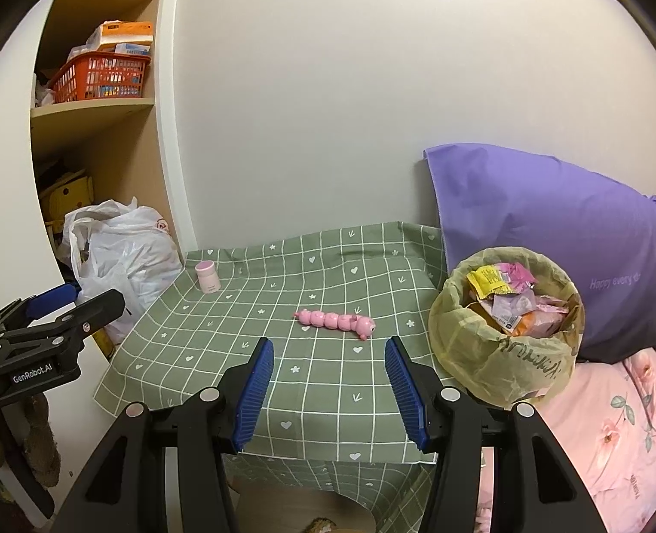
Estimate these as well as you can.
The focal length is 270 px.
Looking at the surface at [338, 332] and the surface at [182, 395], the one further back is the surface at [338, 332].
From where the picture was taken, the surface at [203, 222] is about 24.9 in away.
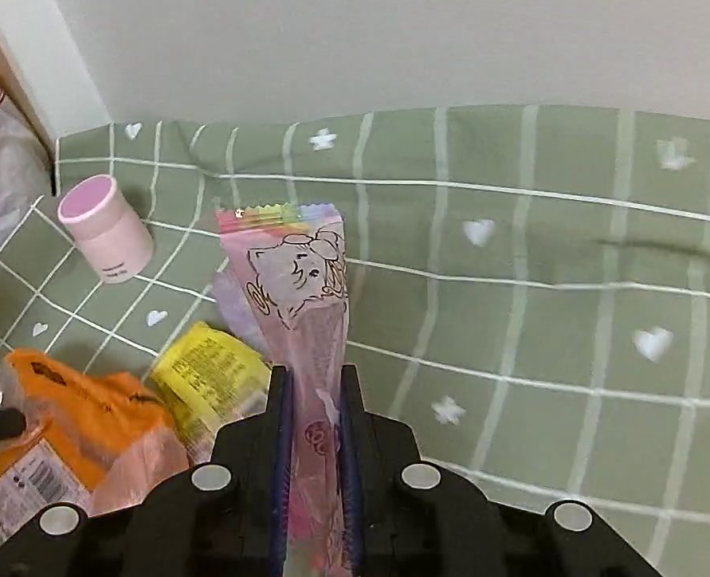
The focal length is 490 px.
Looking at the surface at [627, 7] and the surface at [452, 507], the one further back is the surface at [627, 7].
From where the picture was taken, the surface at [202, 37] is about 10.8 in away.
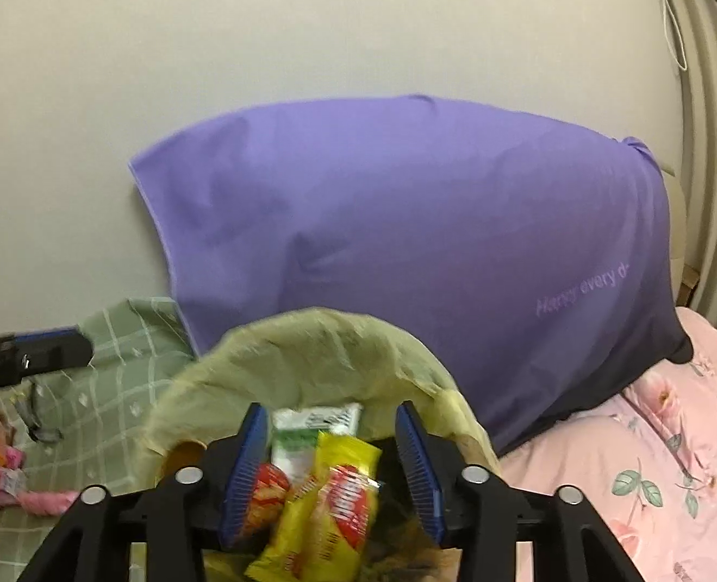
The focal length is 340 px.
Looking at the surface at [57, 289] and the surface at [107, 475], the one further back is the surface at [57, 289].
From where the picture was taken, the surface at [174, 111] is about 11.8 in away.
